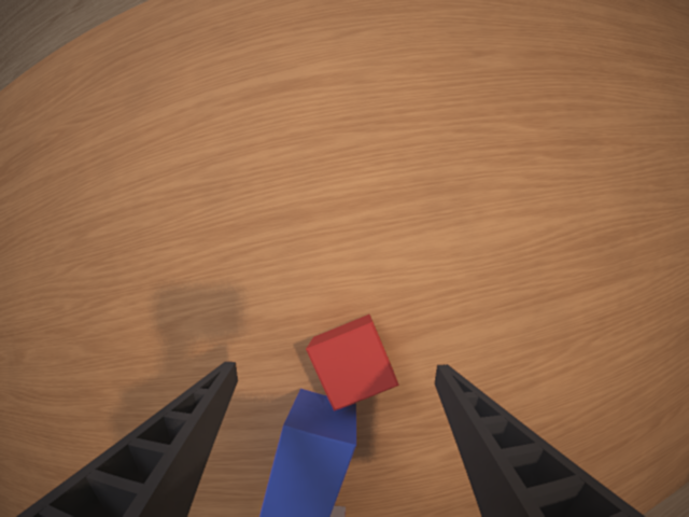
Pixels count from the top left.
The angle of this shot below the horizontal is 87 degrees.
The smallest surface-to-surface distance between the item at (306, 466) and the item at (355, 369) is 0.6 centimeters.
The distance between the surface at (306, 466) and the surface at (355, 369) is 5.4 centimeters.
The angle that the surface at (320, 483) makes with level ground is 0 degrees.
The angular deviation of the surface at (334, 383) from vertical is 90 degrees.
